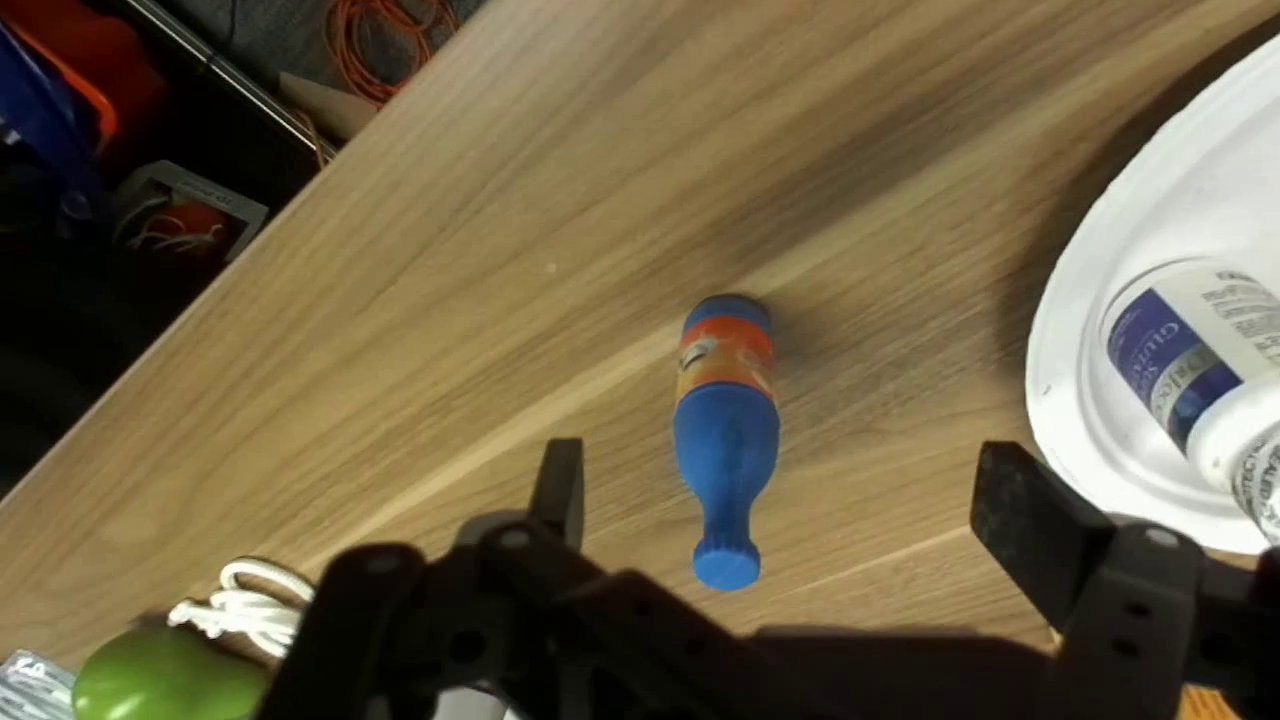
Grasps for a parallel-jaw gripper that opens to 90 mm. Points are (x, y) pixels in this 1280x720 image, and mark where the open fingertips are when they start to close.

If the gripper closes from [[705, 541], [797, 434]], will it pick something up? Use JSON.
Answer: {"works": true}

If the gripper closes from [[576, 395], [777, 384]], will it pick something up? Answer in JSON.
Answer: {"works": false, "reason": "misses"}

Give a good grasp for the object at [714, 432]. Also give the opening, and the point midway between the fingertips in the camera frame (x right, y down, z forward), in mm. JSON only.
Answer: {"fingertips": [[611, 460], [842, 491]], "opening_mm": 66, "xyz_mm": [24, 32, 209]}

